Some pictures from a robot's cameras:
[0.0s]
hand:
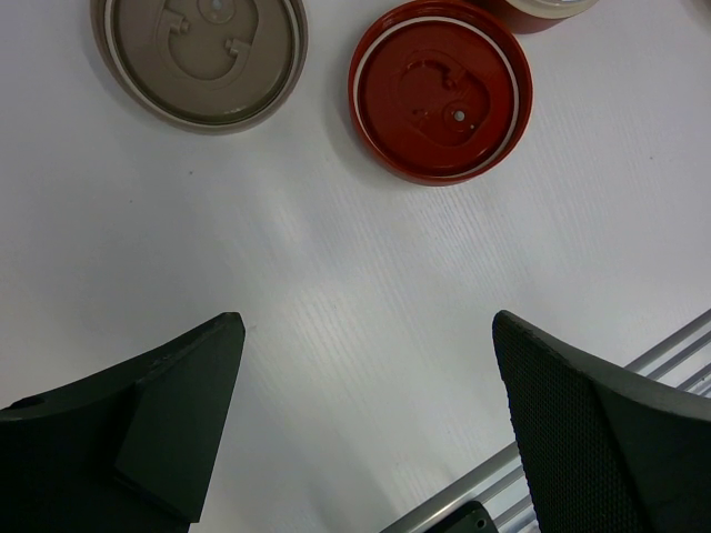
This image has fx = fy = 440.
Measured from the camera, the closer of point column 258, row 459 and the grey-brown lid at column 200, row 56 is the grey-brown lid at column 200, row 56.
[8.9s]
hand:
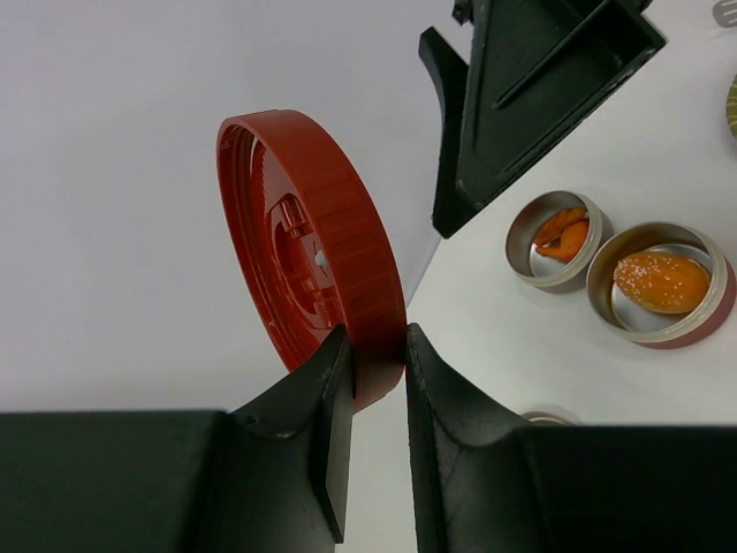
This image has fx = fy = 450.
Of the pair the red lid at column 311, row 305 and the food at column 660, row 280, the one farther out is the food.
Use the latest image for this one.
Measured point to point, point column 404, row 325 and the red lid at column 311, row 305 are 6.5 centimeters apart.
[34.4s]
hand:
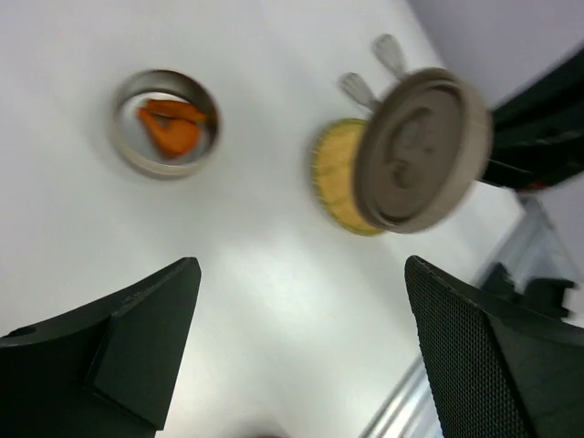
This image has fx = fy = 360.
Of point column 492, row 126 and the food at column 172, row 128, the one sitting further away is the food at column 172, row 128.
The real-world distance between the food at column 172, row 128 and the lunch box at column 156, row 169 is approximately 5.6 centimeters.
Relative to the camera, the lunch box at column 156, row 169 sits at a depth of 36.9 centimeters.
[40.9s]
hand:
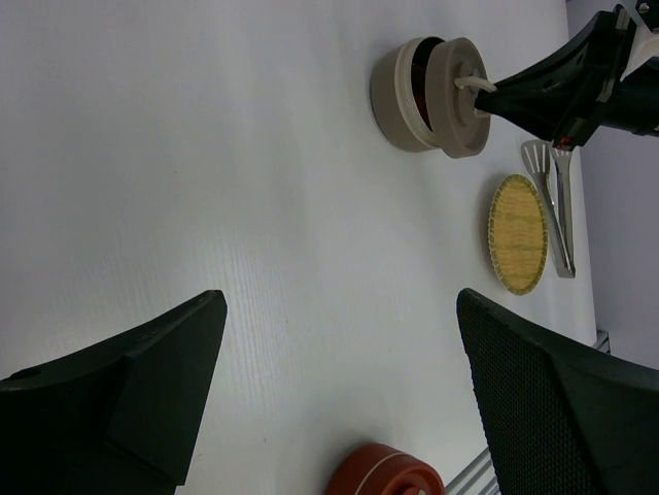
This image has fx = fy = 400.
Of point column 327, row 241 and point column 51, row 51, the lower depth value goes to point column 51, row 51.
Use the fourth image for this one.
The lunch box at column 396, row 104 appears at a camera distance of 39.9 centimeters.
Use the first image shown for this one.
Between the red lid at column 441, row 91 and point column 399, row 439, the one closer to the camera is the red lid at column 441, row 91.
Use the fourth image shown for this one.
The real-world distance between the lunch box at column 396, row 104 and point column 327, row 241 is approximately 15.3 centimeters.
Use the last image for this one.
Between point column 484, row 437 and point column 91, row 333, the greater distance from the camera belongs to point column 484, row 437.
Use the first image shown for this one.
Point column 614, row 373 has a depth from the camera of 9.1 centimeters.
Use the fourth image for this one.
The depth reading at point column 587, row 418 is 7.0 centimeters.
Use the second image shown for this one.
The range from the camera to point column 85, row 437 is 3.4 centimeters.
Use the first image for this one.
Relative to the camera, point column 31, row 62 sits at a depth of 23.8 centimeters.
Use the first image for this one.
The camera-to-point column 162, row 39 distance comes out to 24.7 centimeters.
